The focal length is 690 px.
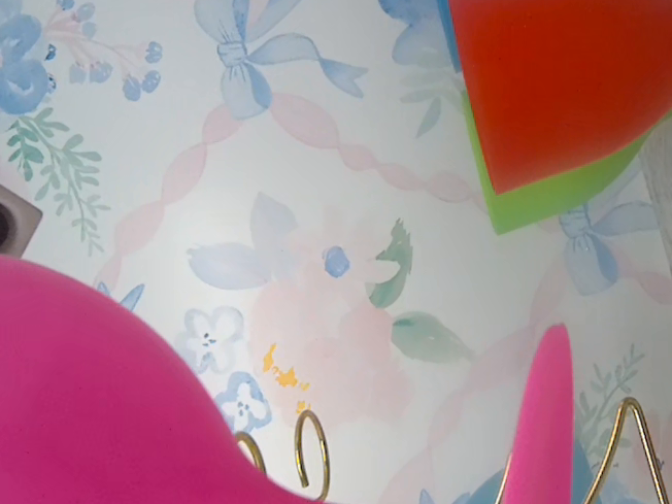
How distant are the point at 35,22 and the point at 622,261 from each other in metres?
0.685

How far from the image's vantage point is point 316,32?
2.546ft

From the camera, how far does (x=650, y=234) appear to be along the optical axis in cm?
66.2

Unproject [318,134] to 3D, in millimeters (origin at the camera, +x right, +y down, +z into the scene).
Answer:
(-11, -118, 765)

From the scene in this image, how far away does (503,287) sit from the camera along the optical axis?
69.8cm

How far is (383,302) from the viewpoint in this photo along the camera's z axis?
2.395 ft

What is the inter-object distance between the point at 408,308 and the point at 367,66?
249mm

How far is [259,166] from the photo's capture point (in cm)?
77.8

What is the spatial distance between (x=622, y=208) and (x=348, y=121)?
30.4 centimetres

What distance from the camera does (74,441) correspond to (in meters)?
0.134

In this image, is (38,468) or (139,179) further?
(139,179)

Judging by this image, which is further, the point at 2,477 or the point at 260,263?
the point at 260,263

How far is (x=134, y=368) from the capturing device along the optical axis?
0.475 ft

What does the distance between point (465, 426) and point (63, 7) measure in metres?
0.614

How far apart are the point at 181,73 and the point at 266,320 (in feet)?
0.886

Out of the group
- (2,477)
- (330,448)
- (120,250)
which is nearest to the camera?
(2,477)

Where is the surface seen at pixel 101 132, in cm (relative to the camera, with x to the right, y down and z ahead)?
(-24.1, -12.2, 82.5)

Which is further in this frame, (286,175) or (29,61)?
(29,61)

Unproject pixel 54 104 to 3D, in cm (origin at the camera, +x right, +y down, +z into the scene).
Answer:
(-29.3, -15.2, 84.0)

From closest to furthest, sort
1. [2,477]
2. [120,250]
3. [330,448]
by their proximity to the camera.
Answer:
[2,477] < [330,448] < [120,250]

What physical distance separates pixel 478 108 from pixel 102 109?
0.650 m

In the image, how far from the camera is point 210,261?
782mm

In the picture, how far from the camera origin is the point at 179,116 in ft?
2.642
